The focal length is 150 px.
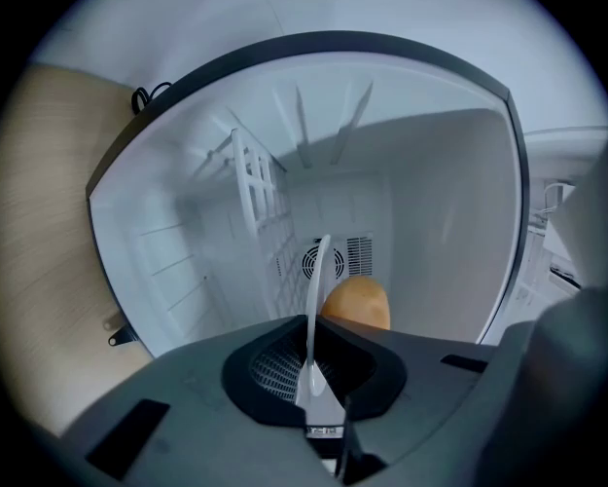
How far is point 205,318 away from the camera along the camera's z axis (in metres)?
0.242

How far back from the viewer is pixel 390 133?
94 mm

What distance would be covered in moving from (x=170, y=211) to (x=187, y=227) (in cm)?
4.3

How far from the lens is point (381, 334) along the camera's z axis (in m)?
0.064

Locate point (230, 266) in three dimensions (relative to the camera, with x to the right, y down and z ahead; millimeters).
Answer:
(-148, 46, 275)

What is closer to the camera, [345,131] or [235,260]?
[345,131]

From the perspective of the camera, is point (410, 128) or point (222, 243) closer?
point (410, 128)

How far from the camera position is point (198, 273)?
0.819ft

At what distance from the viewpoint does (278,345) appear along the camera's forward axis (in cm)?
6.9

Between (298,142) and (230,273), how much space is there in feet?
0.874

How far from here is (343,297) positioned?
116 millimetres

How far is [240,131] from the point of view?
0.078 meters

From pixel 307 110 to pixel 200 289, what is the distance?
32.1cm

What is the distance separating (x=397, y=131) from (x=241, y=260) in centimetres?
29.4

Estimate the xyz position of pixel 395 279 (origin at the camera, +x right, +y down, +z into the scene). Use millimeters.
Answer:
(181, 70, 259)

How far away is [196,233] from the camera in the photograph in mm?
249

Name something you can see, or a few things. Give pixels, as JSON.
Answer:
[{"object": "white plate", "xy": [317, 286]}]
